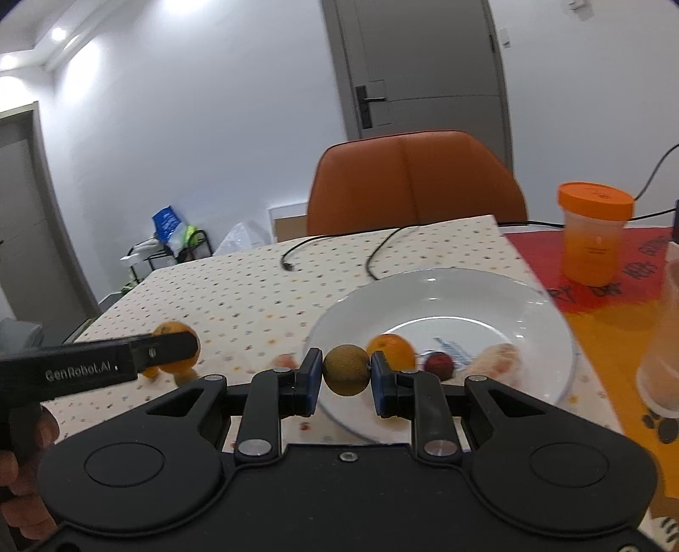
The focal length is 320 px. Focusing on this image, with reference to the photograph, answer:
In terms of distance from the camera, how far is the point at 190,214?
5.888ft

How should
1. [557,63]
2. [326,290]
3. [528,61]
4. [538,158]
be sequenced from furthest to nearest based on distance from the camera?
1. [538,158]
2. [528,61]
3. [557,63]
4. [326,290]

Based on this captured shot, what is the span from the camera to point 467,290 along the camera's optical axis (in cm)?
28.4

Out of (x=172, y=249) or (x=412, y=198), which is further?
(x=172, y=249)

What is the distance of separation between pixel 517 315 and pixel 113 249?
2.680 metres

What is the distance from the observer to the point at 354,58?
129.6 centimetres

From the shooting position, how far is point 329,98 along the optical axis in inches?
56.02

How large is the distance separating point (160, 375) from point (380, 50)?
5.309ft

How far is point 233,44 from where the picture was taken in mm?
1291

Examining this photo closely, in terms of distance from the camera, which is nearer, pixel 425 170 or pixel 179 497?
pixel 179 497

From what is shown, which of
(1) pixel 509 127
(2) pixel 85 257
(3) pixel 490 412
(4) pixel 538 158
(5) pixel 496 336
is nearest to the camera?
(3) pixel 490 412

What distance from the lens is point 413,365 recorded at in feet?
0.699

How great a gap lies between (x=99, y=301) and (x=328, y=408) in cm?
296.3

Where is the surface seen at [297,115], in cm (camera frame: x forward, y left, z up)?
(147.7, 26.7, 85.6)

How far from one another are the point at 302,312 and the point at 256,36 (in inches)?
66.21

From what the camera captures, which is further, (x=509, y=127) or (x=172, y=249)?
(x=172, y=249)

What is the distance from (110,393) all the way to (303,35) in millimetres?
1704

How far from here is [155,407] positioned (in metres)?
0.067

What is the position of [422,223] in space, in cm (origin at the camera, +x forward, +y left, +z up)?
(66.1, -15.6, 12.2)

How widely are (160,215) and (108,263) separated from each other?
1002mm

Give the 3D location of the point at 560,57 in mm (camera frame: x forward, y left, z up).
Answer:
(701, -729, 767)

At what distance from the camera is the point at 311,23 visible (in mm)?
1220

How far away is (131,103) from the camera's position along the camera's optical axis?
1460 millimetres
